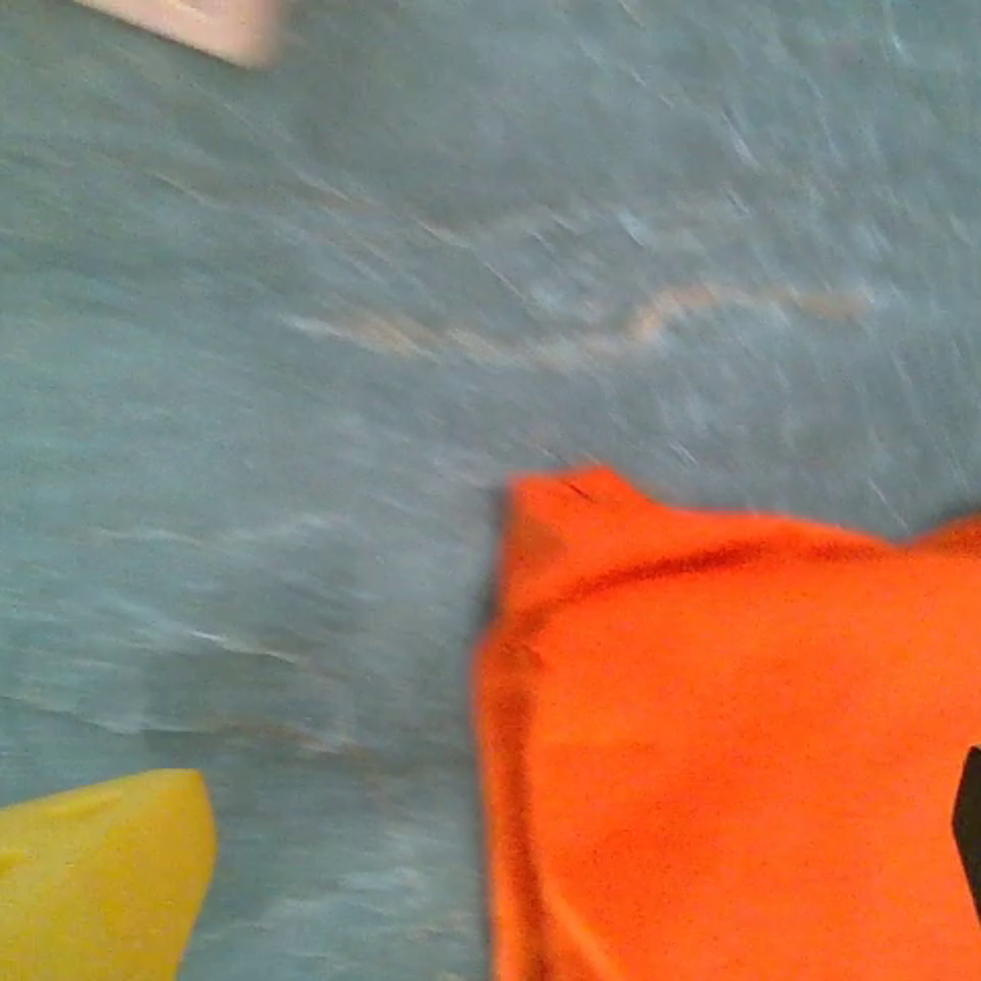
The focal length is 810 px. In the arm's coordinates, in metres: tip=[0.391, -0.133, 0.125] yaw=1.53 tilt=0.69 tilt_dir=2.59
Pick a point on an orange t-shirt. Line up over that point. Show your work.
Orange t-shirt: pixel (826, 738)
Spot straight below the gripper: (417, 693)
Offset right in the picture ≈ 0.099 m
Offset up in the picture ≈ -0.014 m
Picture right, in the arm's axes = (cos(yaw), sin(yaw)) = (cos(1.53), sin(1.53)) = (0.041, 0.999)
Picture up, in the arm's axes = (-sin(yaw), cos(yaw)) = (-0.999, 0.041)
Move = offset right × picture right + offset up × picture up = 0.099 × (0.041, 0.999) + (-0.014) × (-0.999, 0.041) = (0.018, 0.098) m
New position = tip + move = (0.391, -0.133) + (0.018, 0.098) = (0.409, -0.035) m
Length of the move = √(0.018² + 0.098²) = 0.100 m
Lined up already (within 0.02 m)? 0.100 ≥ 0.02, so no
